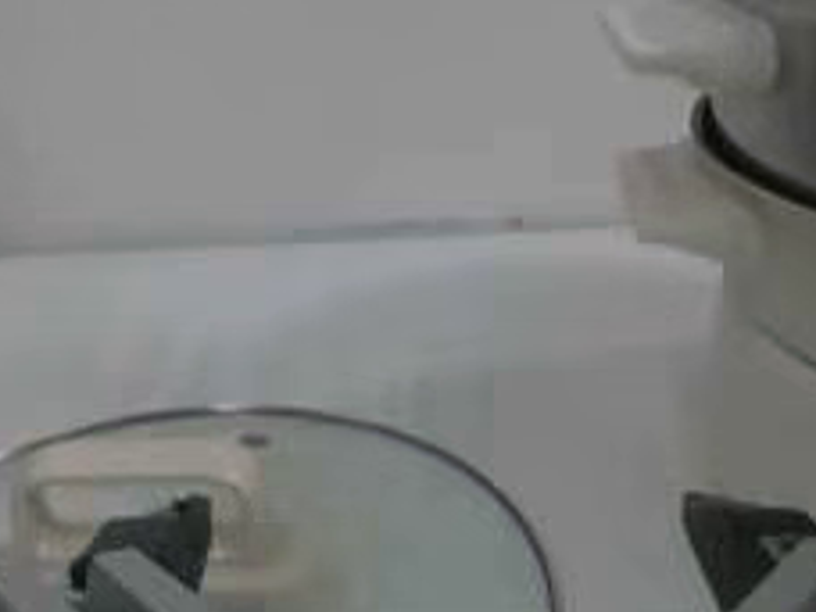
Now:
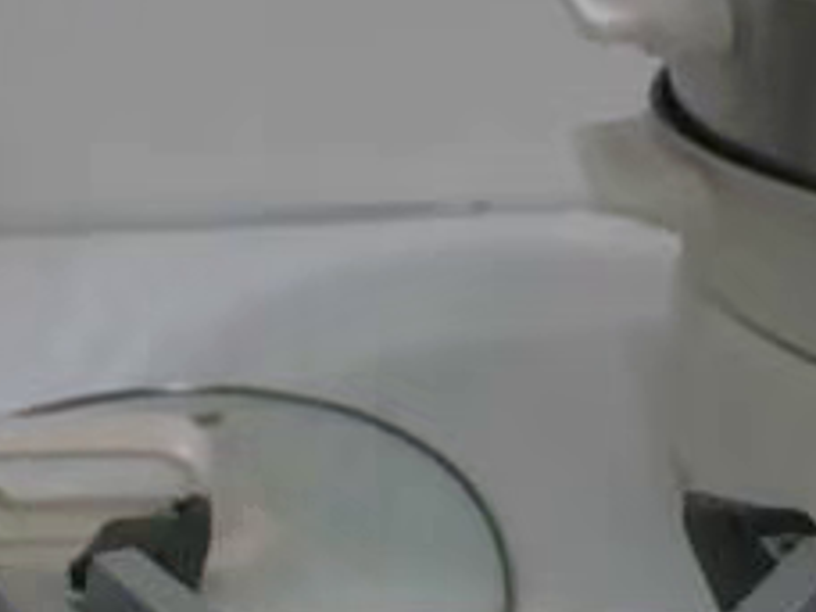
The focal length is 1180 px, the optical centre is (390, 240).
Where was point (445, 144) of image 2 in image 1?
[484, 163]
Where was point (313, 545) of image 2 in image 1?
[358, 567]
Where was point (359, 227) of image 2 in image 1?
[398, 245]
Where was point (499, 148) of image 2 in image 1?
[537, 167]
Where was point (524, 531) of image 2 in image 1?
[567, 554]
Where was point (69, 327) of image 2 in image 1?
[115, 345]
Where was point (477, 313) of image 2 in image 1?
[517, 332]
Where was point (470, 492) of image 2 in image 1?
[513, 514]
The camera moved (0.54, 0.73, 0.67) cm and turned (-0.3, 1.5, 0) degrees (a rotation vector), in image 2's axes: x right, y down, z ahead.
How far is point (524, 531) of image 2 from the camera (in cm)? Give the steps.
Same point in image 1: (567, 554)
Lens distortion: small
Without the rotation = (567, 554) rotated by (0.3, -1.5, 0) degrees = (535, 546)
Parallax in y = 546 - 531 = 15 px
Pixels from centre = 546 - 240 = 306 px
Depth = (focal length * move down - pixels from centre * move ahead) / parallax = (1180 * 0.73 - 306 * 0.67) / 15 = (861.4 - 205.02) / 15 = 656.38 / 15 = 43.8 cm
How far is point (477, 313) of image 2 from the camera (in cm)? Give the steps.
Same point in image 1: (517, 332)
Lens distortion: small
Without the rotation = (517, 332) rotated by (0.3, -1.5, 0) degrees = (486, 326)
Parallax in y = 326 - 313 = 13 px
Pixels from centre = 326 - 240 = 86 px
Depth = (focal length * move down - pixels from centre * move ahead) / parallax = (1180 * 0.73 - 86 * 0.67) / 13 = (861.4 - 57.62) / 13 = 803.78 / 13 = 61.8 cm
